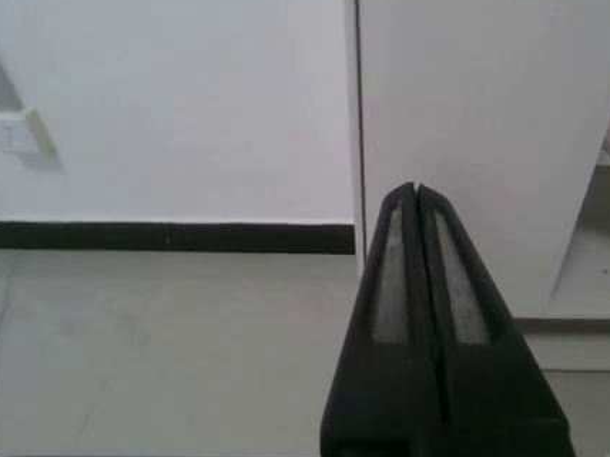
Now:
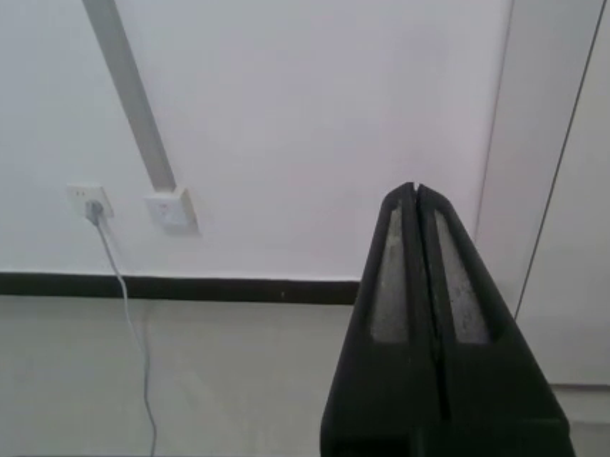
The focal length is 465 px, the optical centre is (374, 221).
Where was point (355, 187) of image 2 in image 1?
[216, 103]
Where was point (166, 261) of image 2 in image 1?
[27, 200]
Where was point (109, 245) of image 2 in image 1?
out of view
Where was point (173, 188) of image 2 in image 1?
[18, 108]
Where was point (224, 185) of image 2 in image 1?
[71, 104]
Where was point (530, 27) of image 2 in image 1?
out of view
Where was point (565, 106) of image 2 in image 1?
out of view
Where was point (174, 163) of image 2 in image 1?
[10, 76]
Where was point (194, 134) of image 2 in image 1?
[25, 39]
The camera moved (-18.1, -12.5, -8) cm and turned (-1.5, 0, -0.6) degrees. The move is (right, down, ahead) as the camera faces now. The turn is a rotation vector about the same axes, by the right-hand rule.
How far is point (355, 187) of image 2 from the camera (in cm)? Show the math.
Same point in image 1: (216, 103)
Lens distortion: small
Without the rotation = (216, 103) rotated by (1.5, 0, 0.6) degrees = (216, 88)
Shift in x = 216 − 355 = -139 px
Pixels from centre = 216 − 374 = -158 px
Depth = (focal length × move right − pixels from centre × move ahead) / shift = (465 × (-18.1) − (-158) × (-8)) / (-139) = (-8416.5 − 1264) / (-139) = -9680.5 / (-139) = 69.6 cm
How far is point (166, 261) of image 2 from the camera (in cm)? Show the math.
Same point in image 1: (27, 200)
Lens distortion: small
Without the rotation = (27, 200) rotated by (1.5, 0, 0.6) degrees = (27, 184)
Shift in x = 27 − 166 = -139 px
Pixels from centre = 27 − 374 = -347 px
Depth = (focal length × move right − pixels from centre × move ahead) / shift = (465 × (-18.1) − (-347) × (-8)) / (-139) = (-8416.5 − 2776) / (-139) = -11192.5 / (-139) = 80.5 cm
